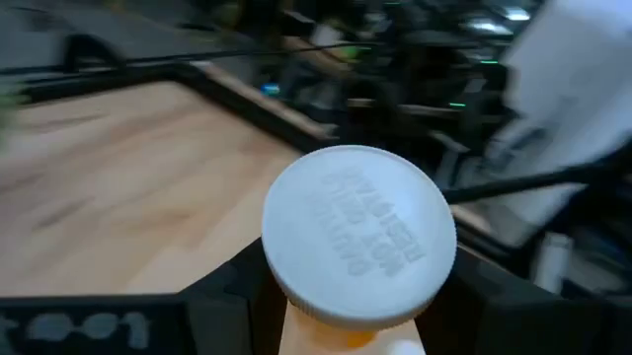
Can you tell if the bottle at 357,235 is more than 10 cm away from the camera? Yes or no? No
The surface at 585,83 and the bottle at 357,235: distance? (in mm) 3701 mm
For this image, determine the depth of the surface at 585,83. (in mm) Depth: 2795 mm.
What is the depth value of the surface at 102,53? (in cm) Looks like 47.9 cm.
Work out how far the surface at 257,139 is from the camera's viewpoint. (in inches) Estimated at 22.2 in.
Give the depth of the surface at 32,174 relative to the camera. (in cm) The camera is 28.8 cm from the surface at 32,174.
